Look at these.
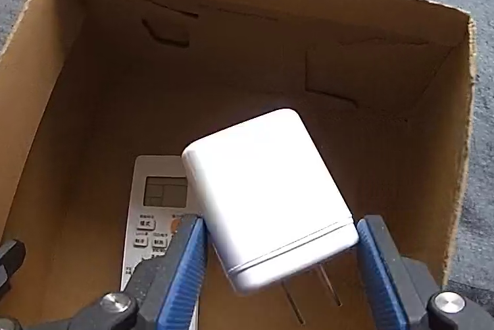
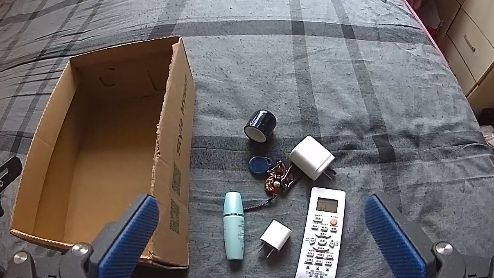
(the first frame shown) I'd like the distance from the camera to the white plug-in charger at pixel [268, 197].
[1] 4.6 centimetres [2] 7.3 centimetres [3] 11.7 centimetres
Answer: 3
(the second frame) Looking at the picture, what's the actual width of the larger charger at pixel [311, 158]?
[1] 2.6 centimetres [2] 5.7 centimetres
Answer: 2
